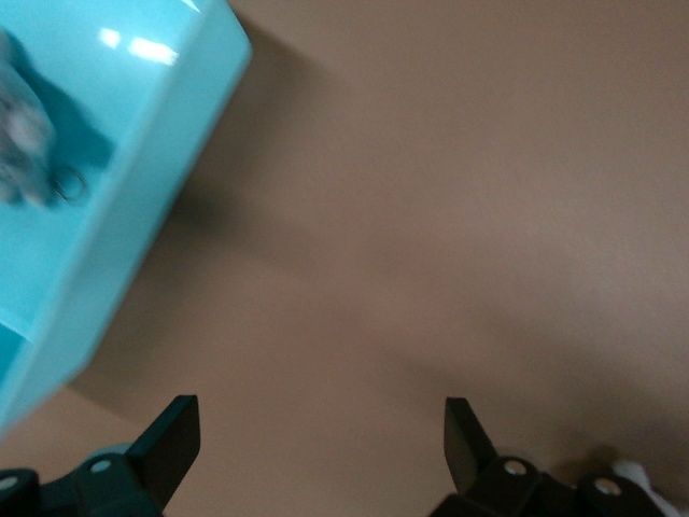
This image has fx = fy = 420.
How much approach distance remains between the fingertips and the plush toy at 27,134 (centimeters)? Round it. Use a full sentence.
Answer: For the fingertips to be even with the plush toy at 27,134, the arm must advance 12 cm.
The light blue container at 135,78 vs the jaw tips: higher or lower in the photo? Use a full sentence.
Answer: In the photo, the light blue container at 135,78 appears higher than the jaw tips.
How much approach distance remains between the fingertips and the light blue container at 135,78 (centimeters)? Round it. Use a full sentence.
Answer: For the fingertips to be even with the light blue container at 135,78, the arm must advance 15 cm.
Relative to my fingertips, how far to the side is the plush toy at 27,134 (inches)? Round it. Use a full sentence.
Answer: The left/right displacement of the plush toy at 27,134 relative to the tool tip is 8 in to the left.
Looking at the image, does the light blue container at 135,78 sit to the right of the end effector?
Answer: No.
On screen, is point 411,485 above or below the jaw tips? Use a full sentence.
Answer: In the photo, point 411,485 is below the jaw tips.
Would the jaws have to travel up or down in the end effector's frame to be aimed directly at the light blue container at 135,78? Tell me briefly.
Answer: Shift up.
